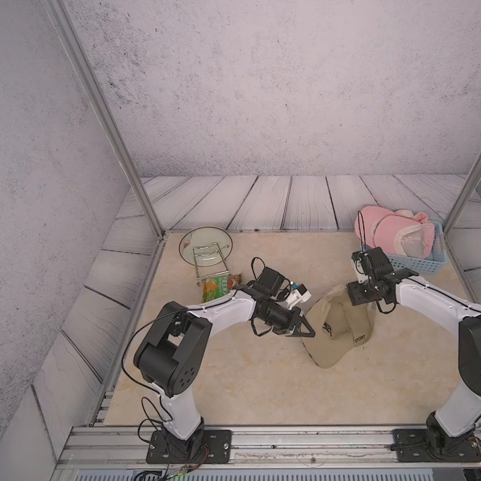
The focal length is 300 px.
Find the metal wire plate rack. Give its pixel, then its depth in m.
(199, 276), 1.059 m
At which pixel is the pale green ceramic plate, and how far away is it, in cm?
(205, 245), 101.1 cm
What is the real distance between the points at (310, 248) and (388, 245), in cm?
29.2
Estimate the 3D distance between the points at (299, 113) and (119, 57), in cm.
50.4
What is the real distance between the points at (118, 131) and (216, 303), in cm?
70.5
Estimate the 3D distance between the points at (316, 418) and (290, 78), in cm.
92.5
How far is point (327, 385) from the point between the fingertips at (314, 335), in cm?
15.0
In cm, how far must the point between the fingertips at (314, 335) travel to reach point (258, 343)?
19.3
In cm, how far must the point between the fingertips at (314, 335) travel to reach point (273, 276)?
20.9
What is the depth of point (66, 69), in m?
0.763
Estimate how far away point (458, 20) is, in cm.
74.6
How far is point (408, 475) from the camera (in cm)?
70.9
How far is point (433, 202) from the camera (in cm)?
117.2
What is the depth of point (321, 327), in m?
0.865
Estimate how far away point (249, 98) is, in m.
0.883
